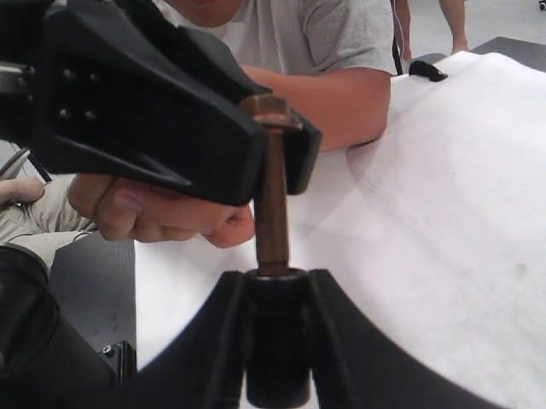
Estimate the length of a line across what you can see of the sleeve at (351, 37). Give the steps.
True size ≈ 10.7 cm
Endpoints: (307, 37), (393, 37)
Apparent size = 393 − 307 = 86 px
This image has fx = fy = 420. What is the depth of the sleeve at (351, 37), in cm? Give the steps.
Depth = focal length × true size / apparent size = 420 × 10.7 / 86 = 52.3 cm
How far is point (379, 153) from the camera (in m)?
0.542
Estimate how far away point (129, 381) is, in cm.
6.9
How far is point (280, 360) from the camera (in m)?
0.105
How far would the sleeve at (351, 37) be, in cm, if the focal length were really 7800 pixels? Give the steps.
Depth = focal length × true size / apparent size = 7800 × 10.7 / 86 = 970.5 cm
